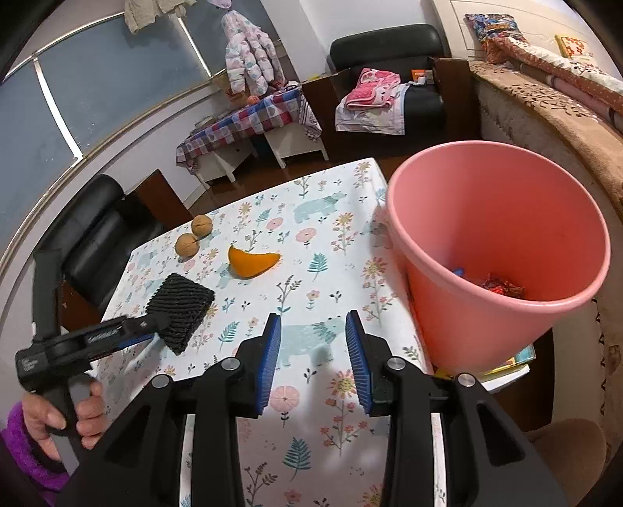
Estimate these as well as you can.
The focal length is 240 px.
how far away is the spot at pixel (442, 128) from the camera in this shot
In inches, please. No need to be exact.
The depth is 38 in.

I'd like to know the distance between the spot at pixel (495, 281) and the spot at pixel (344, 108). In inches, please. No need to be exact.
Approximately 44 in.

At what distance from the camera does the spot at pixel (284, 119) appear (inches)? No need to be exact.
I'd estimate 51 in.

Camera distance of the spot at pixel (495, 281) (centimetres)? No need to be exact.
About 29 cm from the camera.

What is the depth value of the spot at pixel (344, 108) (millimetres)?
The camera is 1067 mm from the spot at pixel (344, 108).

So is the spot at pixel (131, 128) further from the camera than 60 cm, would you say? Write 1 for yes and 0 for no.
1

